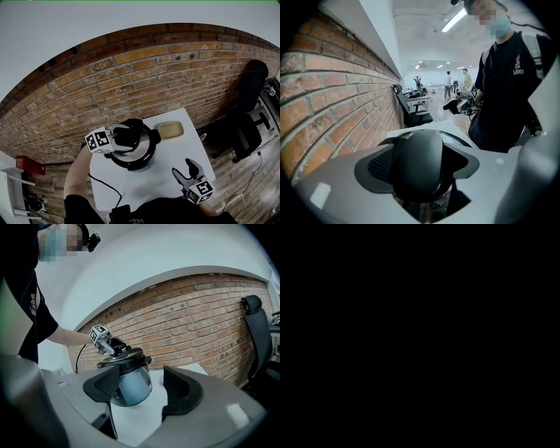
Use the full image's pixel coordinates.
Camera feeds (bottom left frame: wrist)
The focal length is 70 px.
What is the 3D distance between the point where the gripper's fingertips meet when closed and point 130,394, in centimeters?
19.7

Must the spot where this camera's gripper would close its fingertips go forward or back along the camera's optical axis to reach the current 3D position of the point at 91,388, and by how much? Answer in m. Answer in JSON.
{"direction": "back", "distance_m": 0.069}

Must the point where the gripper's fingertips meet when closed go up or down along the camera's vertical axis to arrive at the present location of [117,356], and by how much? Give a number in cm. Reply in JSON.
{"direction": "down", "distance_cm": 4.6}

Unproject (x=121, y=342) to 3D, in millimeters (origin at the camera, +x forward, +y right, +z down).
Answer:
(369, -112, 45)

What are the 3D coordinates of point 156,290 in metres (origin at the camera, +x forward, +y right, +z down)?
(0.492, 0.128, -0.375)

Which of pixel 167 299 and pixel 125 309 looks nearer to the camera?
pixel 167 299

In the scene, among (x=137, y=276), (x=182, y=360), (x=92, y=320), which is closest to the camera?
(x=137, y=276)

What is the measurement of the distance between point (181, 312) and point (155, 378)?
512 millimetres

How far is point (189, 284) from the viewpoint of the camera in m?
0.390

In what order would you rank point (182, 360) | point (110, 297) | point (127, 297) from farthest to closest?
point (127, 297) → point (110, 297) → point (182, 360)

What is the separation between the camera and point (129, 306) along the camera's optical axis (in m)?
0.582

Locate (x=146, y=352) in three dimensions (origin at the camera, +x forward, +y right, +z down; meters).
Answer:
(0.541, 0.046, 0.153)

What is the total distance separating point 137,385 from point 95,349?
824 millimetres

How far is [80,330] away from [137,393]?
1355 millimetres

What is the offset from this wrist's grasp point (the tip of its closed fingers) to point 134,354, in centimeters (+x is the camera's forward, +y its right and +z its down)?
(17.4, -2.1, 3.4)

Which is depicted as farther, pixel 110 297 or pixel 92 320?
pixel 92 320

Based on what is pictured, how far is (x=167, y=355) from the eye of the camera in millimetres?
483

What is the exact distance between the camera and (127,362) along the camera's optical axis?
9.00 inches

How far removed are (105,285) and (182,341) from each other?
0.823 metres

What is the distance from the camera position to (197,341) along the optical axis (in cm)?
40.1

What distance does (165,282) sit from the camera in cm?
45.8

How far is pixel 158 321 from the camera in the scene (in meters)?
0.501

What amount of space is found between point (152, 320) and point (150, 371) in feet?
1.411

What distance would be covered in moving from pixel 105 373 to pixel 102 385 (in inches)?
0.52

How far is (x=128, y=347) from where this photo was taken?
1.175 feet

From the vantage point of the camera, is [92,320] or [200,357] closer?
[200,357]

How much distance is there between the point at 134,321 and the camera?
0.570 metres
